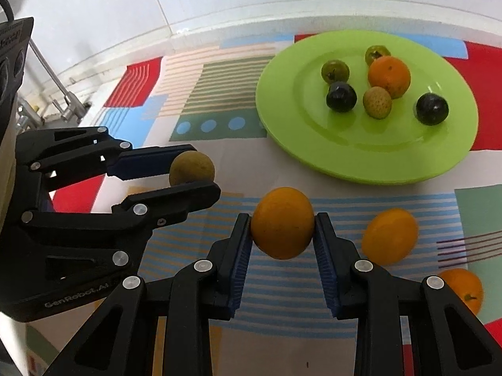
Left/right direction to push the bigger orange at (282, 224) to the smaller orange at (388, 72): right.
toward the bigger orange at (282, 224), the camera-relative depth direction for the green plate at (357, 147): closer
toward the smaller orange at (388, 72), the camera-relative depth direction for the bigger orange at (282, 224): farther
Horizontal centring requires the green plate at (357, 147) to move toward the left.
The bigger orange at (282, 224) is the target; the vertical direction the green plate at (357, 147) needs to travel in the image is down.
